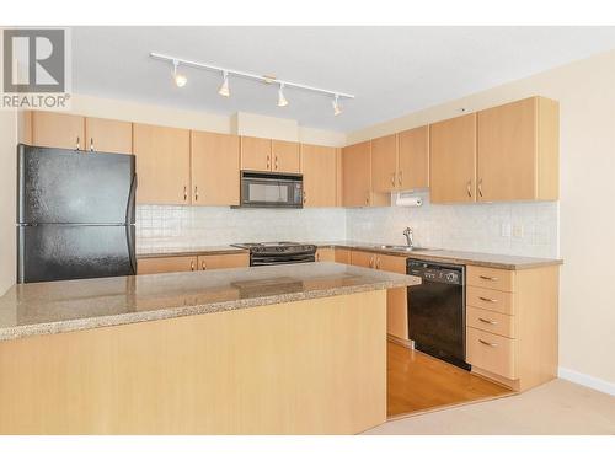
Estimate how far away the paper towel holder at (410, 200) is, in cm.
410.4
